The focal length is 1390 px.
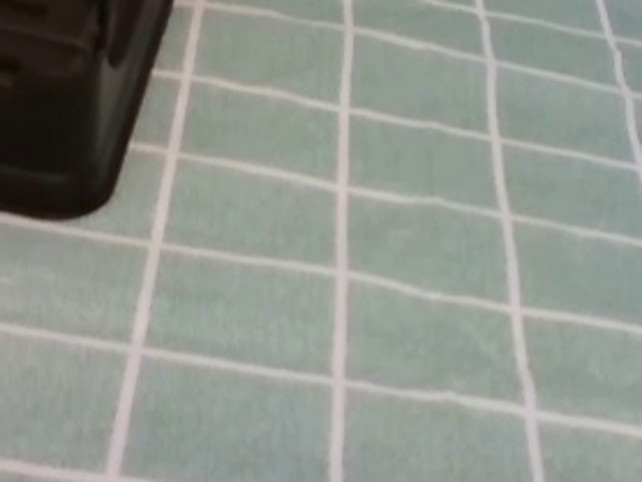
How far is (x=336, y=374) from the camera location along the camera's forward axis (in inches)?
12.45

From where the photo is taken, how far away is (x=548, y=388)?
12.91 inches

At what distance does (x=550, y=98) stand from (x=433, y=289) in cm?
10.6

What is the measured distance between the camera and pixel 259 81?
39.6 cm

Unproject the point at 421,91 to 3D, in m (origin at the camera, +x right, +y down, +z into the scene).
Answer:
(0.030, -0.044, 0.412)

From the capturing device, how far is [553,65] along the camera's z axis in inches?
17.28

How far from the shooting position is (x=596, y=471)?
311 mm

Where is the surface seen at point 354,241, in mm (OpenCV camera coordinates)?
(8, 0, 353)

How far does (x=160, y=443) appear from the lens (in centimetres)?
29.0

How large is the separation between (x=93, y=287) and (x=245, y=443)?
0.179ft

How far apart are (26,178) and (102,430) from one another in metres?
0.071

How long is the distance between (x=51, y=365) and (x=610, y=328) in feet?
0.458

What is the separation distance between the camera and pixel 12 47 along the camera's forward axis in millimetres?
348

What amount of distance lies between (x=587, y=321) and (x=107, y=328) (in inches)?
4.75

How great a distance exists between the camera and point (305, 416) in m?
0.305

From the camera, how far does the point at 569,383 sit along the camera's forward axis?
33.1 cm

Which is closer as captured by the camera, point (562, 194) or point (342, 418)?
point (342, 418)

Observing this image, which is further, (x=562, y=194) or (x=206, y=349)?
(x=562, y=194)

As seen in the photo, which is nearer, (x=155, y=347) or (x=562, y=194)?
(x=155, y=347)

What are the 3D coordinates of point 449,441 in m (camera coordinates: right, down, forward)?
(0.028, 0.045, 0.308)

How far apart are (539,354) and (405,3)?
15.5cm
